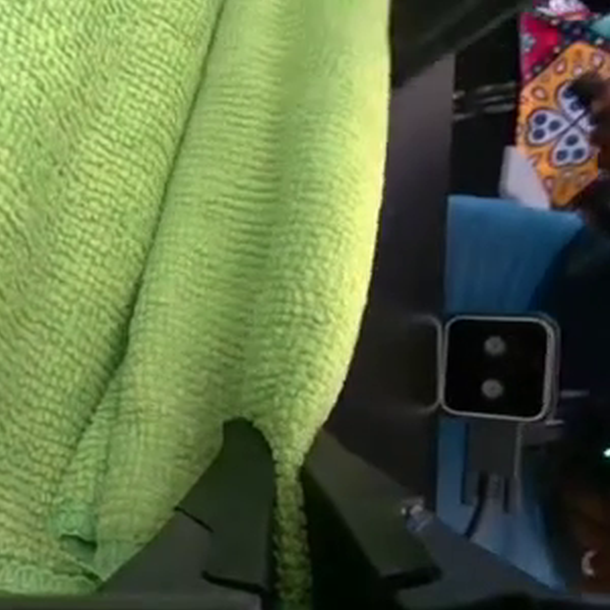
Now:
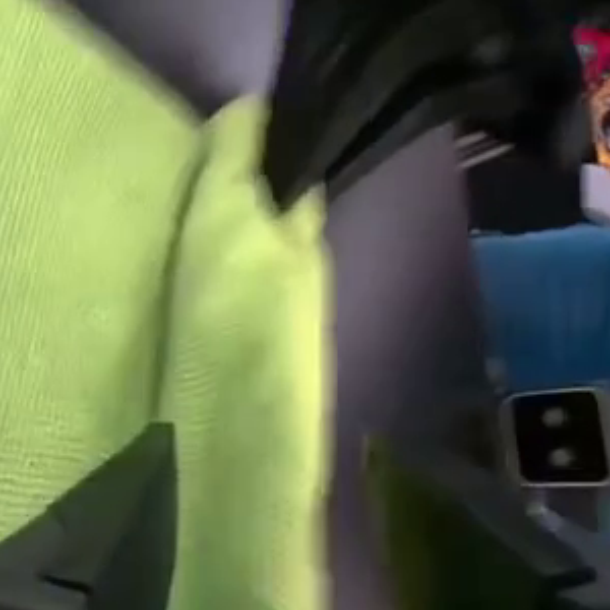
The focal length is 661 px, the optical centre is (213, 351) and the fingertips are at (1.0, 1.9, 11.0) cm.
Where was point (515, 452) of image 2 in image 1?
[443, 378]
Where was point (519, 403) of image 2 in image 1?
[458, 327]
